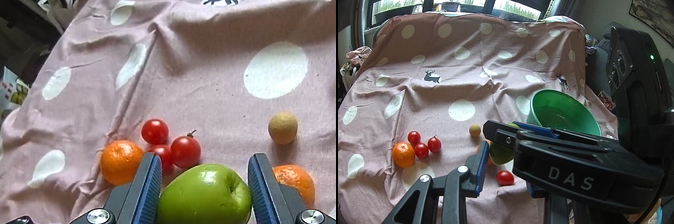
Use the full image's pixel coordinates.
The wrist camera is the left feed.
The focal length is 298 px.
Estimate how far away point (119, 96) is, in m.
0.34
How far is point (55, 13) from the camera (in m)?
0.75
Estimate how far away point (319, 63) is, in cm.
28.0
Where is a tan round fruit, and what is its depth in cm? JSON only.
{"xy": [283, 126], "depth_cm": 23.4}
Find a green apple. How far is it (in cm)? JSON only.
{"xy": [203, 203], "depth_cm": 10.3}
